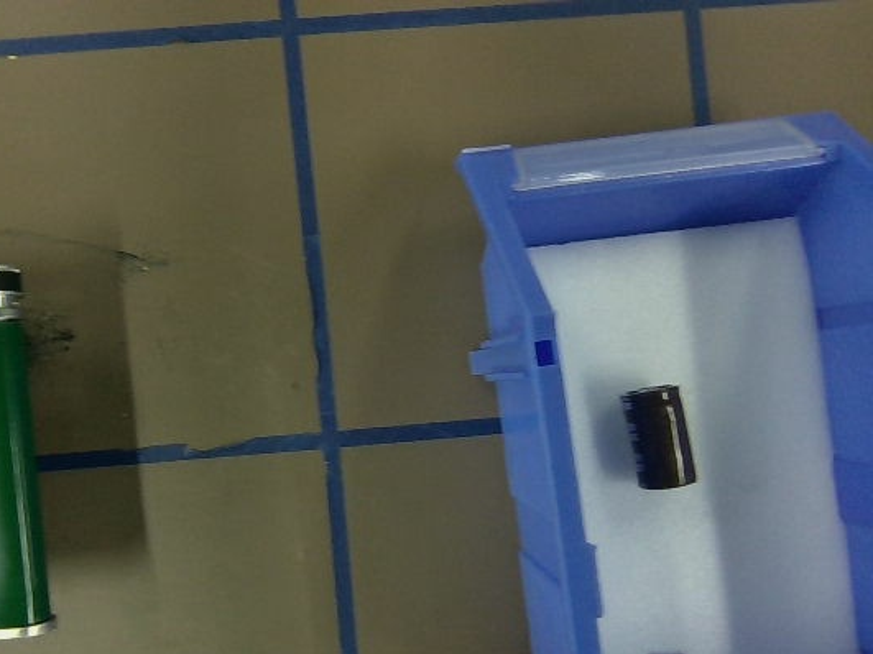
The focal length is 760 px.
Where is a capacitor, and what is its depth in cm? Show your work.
Pixel: (655, 414)
Endpoints: (649, 388), (670, 488)
Apparent size = √((670 − 649)² + (488 − 388)²) = 102 px
Actual size ≈ 5.3 cm
Distance = focal length × actual size ÷ apparent size = 760 × 5.3 ÷ 102 = 39.5 cm
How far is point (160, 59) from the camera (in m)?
0.43
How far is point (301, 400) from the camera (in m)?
0.44
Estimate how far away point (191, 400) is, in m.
0.44
